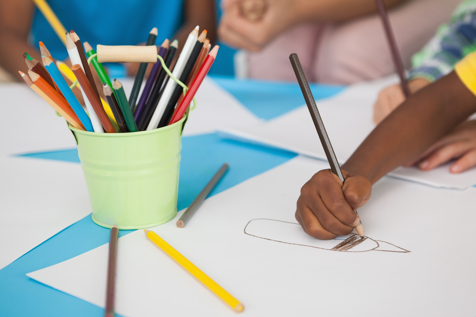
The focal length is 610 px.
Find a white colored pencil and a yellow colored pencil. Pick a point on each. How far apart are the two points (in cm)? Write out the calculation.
White colored pencil: at (172, 82), depth ~ 55.4 cm
Yellow colored pencil: at (194, 271), depth ~ 50.5 cm
Offset across the image ~ 16.4 cm
Depth offset = 55.4 - 50.5 = 4.9 cm
Straight-line distance = sqrt(offset across the image**2 + depth offset**2) = sqrt(16.4**2 + 4.9**2) = 17.1 cm
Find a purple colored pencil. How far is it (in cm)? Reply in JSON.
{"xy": [150, 82], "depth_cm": 57.4}
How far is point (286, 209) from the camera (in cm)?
61.4
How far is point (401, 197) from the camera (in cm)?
63.9
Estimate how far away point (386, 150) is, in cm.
63.8
